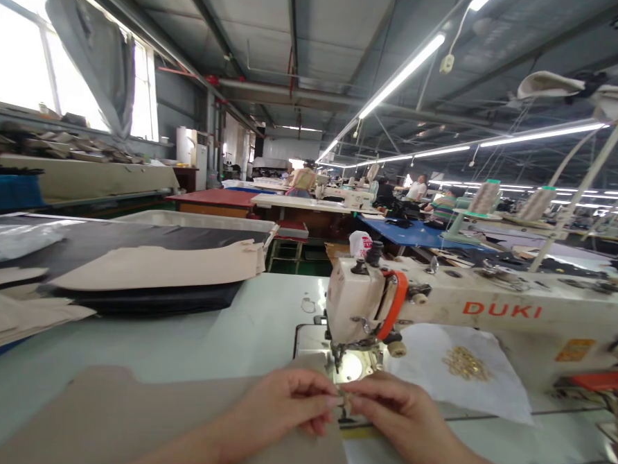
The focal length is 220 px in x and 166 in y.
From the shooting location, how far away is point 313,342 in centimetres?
37.7

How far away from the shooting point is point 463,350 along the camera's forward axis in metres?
0.365

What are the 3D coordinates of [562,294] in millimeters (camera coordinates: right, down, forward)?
(325, 108, 239)

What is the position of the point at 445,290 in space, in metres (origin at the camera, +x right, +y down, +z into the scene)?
(0.156, 0.089, 0.234)

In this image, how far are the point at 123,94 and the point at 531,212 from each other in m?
5.746

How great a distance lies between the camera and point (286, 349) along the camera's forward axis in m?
0.359

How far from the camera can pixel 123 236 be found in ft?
2.428

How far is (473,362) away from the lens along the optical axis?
339mm

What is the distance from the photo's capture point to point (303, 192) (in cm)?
346.4

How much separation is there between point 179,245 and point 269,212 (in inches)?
68.41

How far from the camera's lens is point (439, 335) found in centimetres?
40.3

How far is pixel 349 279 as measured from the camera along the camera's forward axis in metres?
0.237

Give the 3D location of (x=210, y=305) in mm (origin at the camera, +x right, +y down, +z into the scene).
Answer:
(-161, 163, 408)

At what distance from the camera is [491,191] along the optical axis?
20.34 inches

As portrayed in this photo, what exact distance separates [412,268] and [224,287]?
1.149 feet
